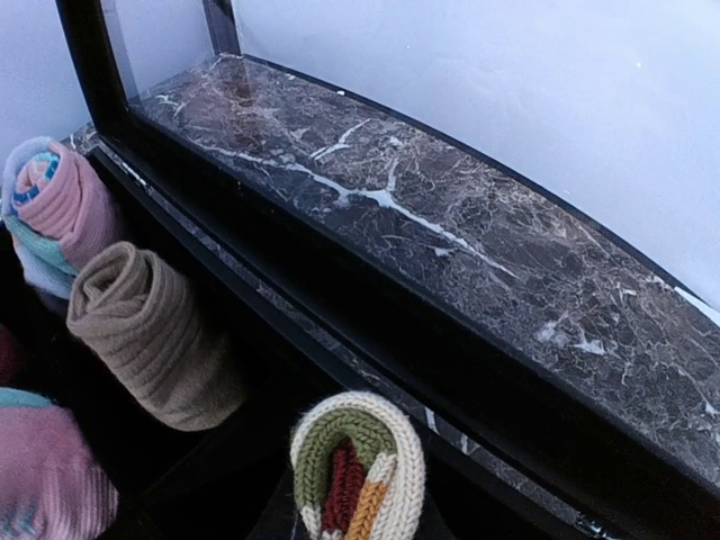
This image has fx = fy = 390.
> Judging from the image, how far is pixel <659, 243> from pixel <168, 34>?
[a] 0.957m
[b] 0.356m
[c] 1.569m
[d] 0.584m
d
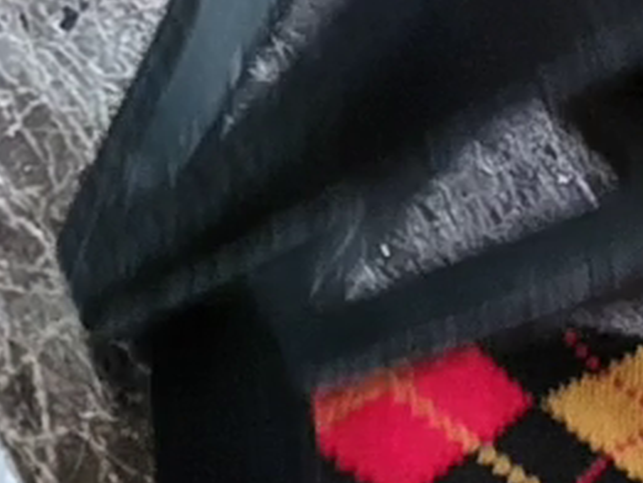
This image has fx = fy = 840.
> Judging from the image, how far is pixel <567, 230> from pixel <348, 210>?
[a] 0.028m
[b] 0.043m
a
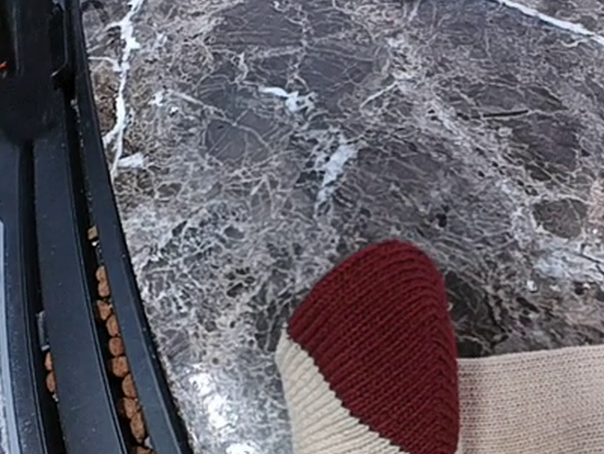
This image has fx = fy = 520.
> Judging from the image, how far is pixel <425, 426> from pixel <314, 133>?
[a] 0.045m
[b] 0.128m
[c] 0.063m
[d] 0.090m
b
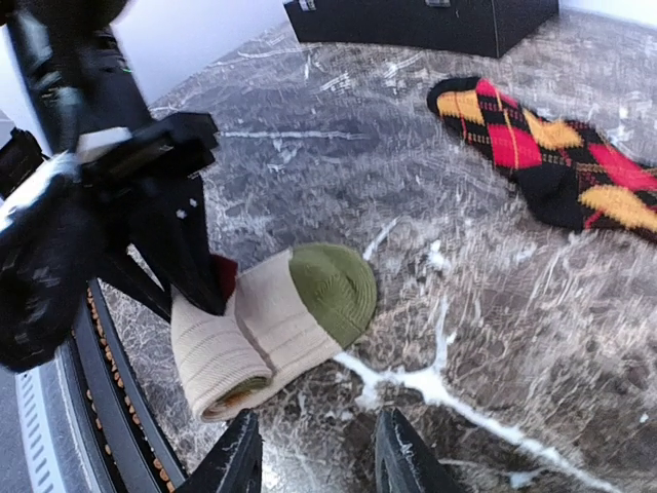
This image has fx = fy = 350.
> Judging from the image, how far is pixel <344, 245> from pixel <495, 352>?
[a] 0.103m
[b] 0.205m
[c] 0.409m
a
